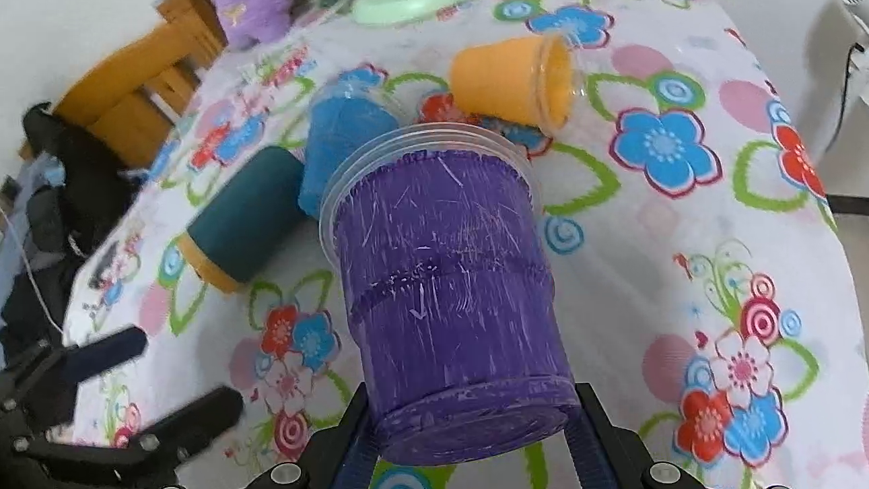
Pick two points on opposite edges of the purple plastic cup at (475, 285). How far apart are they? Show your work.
True size ≈ 5.1 cm
Edges: (347, 313), (548, 270)
Size in pixels = √((548 - 347)² + (313 - 270)²) = 206 px
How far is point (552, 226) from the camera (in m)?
0.249
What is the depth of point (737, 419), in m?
0.179
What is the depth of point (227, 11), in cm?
41.2
